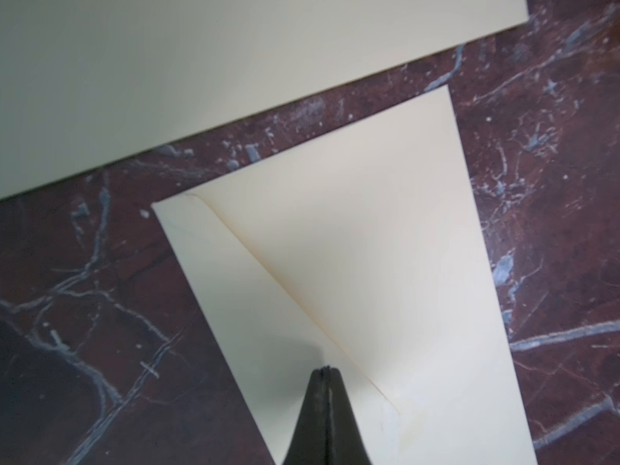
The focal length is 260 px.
Which of the spot at pixel 96,391 and the spot at pixel 118,21 is at the front, depth-wise?
The spot at pixel 118,21

Let me know the depth of the spot at pixel 266,275. (in mm)
100 millimeters

How far back from the lens is the spot at pixel 615,259? (in mm)
100 millimeters

